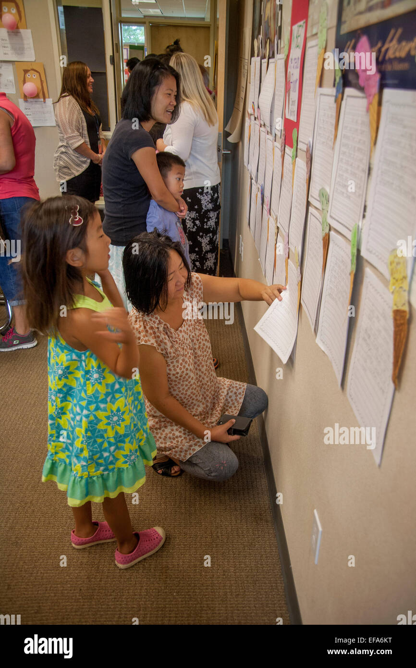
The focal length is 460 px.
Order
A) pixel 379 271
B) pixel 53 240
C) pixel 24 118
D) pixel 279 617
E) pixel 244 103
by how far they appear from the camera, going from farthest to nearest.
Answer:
1. pixel 244 103
2. pixel 24 118
3. pixel 279 617
4. pixel 53 240
5. pixel 379 271

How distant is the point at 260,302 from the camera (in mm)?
2158

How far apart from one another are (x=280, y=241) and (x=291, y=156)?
0.28 meters

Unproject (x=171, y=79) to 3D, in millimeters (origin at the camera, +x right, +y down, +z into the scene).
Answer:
(-147, -1033, 1845)

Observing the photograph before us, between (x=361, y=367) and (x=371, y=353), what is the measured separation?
49 mm

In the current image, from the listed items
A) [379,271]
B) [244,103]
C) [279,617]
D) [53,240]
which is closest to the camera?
[379,271]

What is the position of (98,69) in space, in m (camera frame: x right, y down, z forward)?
(-0.99, -2.38, 4.10)

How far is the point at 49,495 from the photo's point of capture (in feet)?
5.57

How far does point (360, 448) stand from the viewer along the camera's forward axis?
0.79 m

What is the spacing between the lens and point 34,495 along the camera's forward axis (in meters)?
1.69

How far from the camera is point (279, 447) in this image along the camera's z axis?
1580 millimetres

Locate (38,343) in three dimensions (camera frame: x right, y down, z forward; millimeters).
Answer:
(-1003, 58, 2695)

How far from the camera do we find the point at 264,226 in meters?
1.90

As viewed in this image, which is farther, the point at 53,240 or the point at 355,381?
the point at 53,240

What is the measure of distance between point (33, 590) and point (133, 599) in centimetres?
30

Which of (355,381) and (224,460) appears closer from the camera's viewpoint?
(355,381)

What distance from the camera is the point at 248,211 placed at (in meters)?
2.61

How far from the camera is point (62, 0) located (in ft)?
11.8

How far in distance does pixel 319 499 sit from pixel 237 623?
0.50 metres

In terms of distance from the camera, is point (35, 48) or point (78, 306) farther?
point (35, 48)

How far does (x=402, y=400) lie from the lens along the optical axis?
624 mm

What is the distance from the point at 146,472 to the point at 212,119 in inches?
73.1
